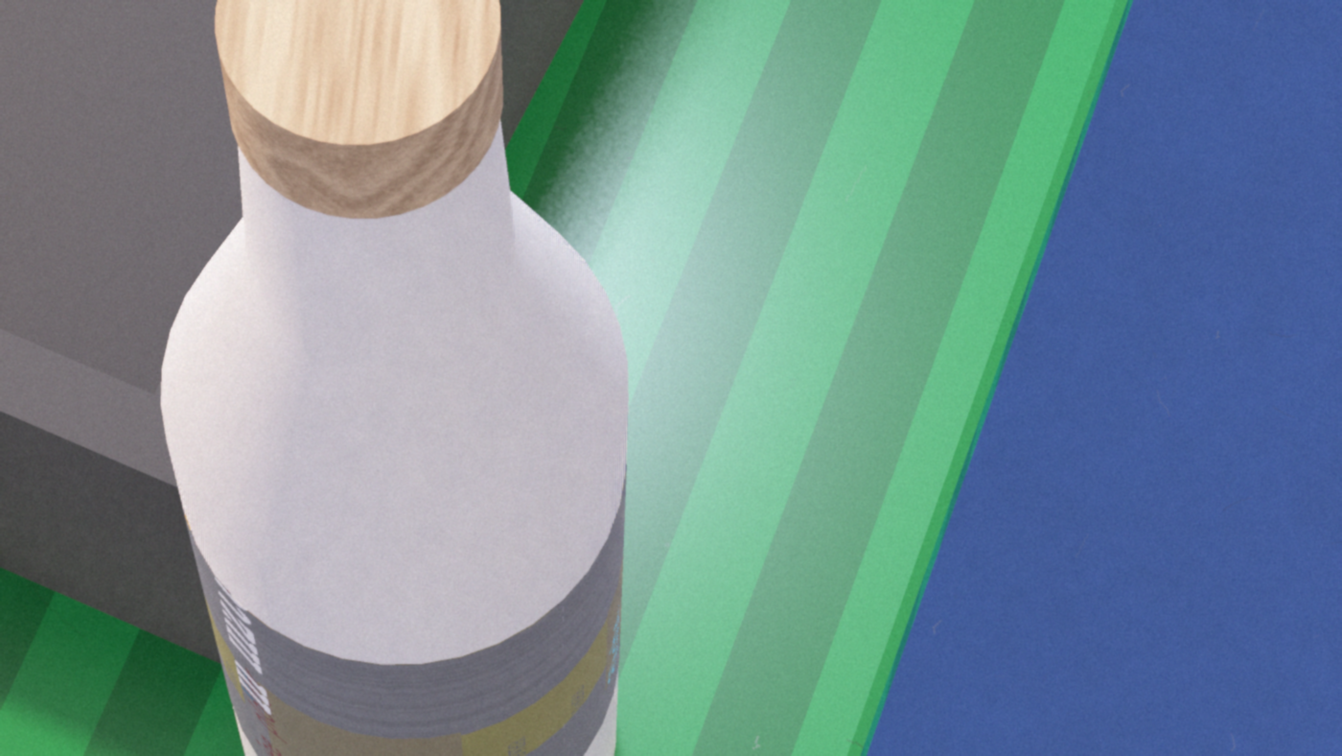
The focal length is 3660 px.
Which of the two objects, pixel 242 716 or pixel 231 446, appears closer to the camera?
pixel 231 446

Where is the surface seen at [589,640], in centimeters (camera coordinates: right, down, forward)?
(-1.1, 3.6, 50.9)

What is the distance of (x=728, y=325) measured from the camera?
62.7 cm

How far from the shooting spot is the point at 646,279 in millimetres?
630

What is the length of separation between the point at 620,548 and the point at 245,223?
106 mm

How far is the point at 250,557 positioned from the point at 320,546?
0.040ft

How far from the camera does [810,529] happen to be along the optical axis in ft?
2.007

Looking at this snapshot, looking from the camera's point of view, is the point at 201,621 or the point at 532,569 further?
the point at 201,621

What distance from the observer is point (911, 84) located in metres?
0.647

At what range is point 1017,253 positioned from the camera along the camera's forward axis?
0.634 meters

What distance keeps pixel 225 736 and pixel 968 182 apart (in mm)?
161

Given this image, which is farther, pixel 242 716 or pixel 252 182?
pixel 242 716

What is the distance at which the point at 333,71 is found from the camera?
0.382m

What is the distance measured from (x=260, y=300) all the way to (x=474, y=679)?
80mm

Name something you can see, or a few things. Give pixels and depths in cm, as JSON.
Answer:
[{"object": "bottle", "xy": [397, 405], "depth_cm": 43.2}]

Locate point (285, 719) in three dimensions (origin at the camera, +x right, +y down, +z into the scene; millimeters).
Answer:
(-54, 48, 514)

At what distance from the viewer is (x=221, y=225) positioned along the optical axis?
2.063ft

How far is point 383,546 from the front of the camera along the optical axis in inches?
17.71
